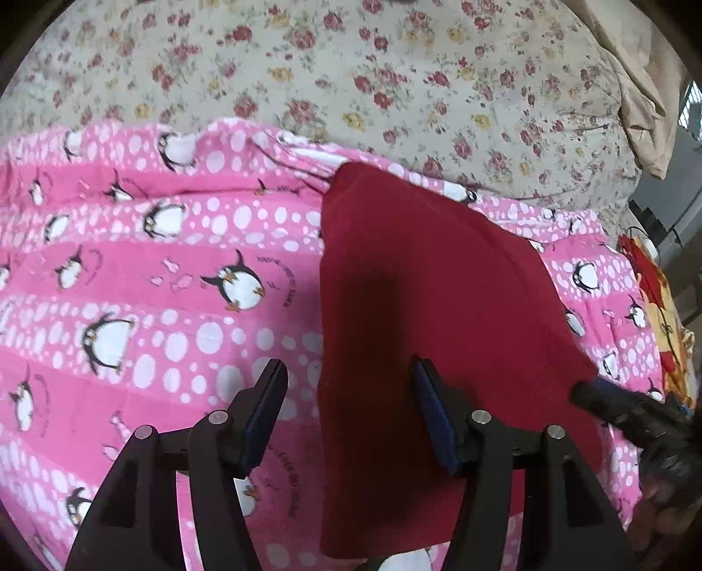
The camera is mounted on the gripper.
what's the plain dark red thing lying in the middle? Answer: a folded piece of cloth
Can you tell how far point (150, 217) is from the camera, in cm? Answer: Point (150, 217) sits 21.9cm from the camera.
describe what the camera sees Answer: Black gripper fingers are over a bed with a pink penguin-print cover, with a dark red folded cloth on it and a cream floral fabric behind.
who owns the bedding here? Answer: Can't tell from the photo who owns it.
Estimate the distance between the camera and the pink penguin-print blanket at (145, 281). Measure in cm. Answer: As far as I can tell, the pink penguin-print blanket at (145, 281) is 17.7cm from the camera.
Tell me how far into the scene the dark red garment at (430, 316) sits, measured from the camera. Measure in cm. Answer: The dark red garment at (430, 316) is at a depth of 13.7cm.
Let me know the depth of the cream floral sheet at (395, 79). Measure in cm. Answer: The depth of the cream floral sheet at (395, 79) is 24.8cm.
